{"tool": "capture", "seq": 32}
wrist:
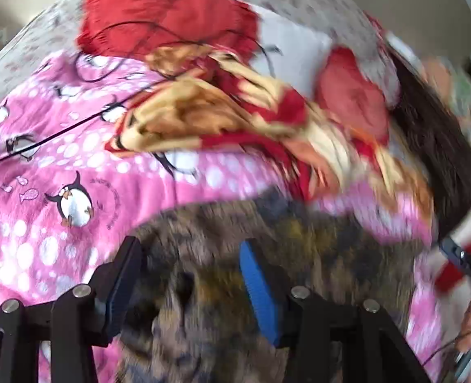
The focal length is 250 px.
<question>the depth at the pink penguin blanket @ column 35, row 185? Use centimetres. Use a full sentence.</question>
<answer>As far as I can tell, the pink penguin blanket @ column 35, row 185 is 18.1 cm from the camera.</answer>
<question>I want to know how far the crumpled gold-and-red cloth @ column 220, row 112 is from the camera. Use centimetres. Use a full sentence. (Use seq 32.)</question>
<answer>The z-distance from the camera to the crumpled gold-and-red cloth @ column 220, row 112 is 26.3 cm.</answer>
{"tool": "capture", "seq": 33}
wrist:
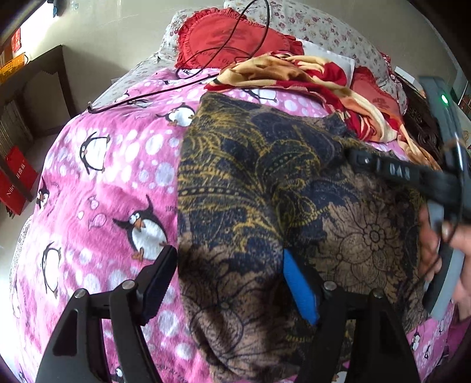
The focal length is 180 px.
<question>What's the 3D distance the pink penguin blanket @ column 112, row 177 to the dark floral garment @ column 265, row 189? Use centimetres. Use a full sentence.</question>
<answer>Measured in 3D, the distance from the pink penguin blanket @ column 112, row 177 to the dark floral garment @ column 265, row 189 is 14.8 cm.</answer>
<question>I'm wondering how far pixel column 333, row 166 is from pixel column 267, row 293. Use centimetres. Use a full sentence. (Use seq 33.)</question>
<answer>Taking depth into account, pixel column 267, row 293 and pixel column 333, row 166 are 12.7 cm apart.</answer>
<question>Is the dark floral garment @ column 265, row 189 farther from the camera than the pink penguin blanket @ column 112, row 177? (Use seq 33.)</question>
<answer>no</answer>
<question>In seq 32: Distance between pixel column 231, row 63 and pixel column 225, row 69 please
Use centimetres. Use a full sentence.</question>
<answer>distance from pixel column 231, row 63 to pixel column 225, row 69 is roughly 2.1 cm</answer>
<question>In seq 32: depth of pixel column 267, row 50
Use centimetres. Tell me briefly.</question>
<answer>The depth at pixel column 267, row 50 is 56.2 cm.</answer>
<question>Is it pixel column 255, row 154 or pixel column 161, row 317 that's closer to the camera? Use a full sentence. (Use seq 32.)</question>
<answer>Weighing pixel column 255, row 154 against pixel column 161, row 317 for camera distance, the nearer is pixel column 161, row 317.</answer>
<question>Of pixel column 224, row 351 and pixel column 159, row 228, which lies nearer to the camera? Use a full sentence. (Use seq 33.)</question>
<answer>Of pixel column 224, row 351 and pixel column 159, row 228, the camera is closer to pixel column 224, row 351.</answer>
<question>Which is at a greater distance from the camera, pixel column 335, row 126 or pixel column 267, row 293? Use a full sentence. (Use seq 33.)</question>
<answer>Between pixel column 335, row 126 and pixel column 267, row 293, the greater distance from the camera belongs to pixel column 335, row 126.</answer>
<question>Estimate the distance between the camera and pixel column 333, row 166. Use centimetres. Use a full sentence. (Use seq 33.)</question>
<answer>Relative to the camera, pixel column 333, row 166 sits at a depth of 14.8 cm.</answer>
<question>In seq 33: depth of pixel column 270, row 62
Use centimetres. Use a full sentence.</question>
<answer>The range from the camera to pixel column 270, row 62 is 22.8 cm.</answer>
